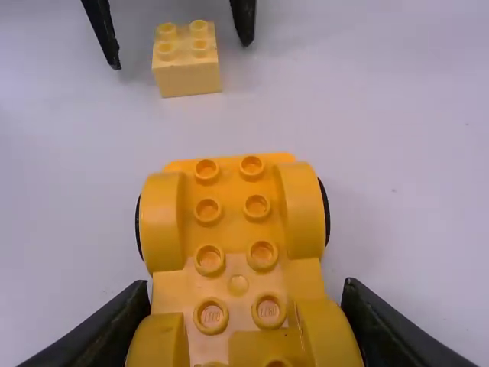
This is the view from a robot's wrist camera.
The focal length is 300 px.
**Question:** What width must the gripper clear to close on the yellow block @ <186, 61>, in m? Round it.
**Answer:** 0.03

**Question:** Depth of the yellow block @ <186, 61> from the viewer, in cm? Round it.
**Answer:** 14

